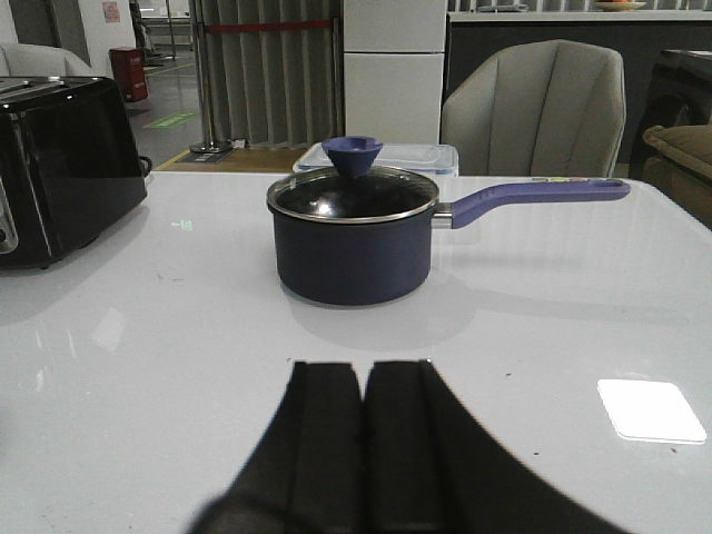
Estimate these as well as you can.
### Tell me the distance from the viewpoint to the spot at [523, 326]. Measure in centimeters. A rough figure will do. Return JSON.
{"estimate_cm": 49}

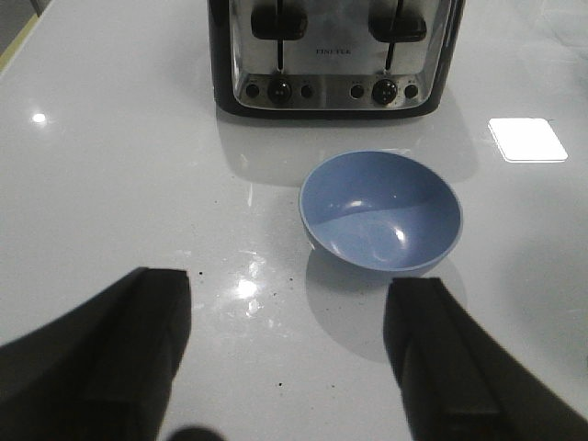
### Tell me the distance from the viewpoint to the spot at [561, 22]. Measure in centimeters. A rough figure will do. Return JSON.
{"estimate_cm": 72}

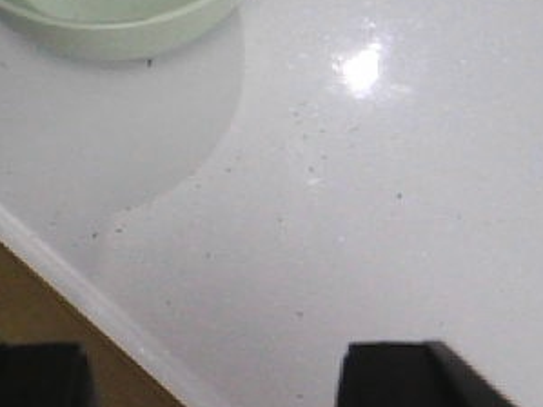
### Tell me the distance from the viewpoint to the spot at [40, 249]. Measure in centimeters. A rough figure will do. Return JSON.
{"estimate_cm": 33}

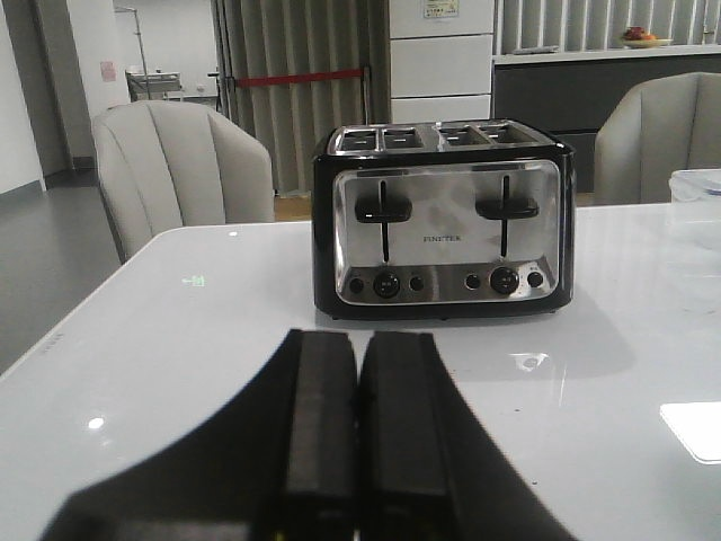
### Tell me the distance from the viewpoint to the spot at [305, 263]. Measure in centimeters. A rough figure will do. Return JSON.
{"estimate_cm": 75}

